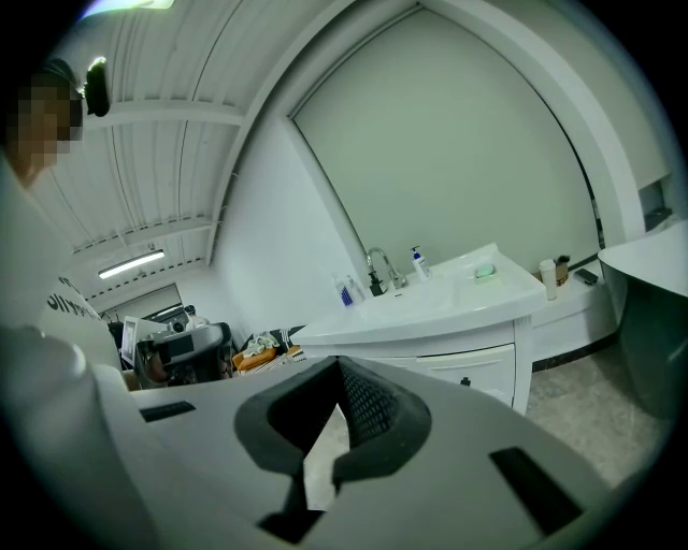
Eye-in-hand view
(1) Camera distance of the spot at 481,355?
Solution: 0.33m
(2) Camera distance of the spot at 215,237?
Solution: 2.78m
(3) Camera distance of the spot at 384,220?
Solution: 1.04m
(4) Camera distance of the spot at 399,176?
Solution: 0.88m
(5) Camera distance of the spot at 237,144?
Solution: 1.23m
(6) Camera distance of the spot at 290,317?
Solution: 1.74m
(7) From this vantage point, how far off is the spot at 232,217?
Solution: 1.99m
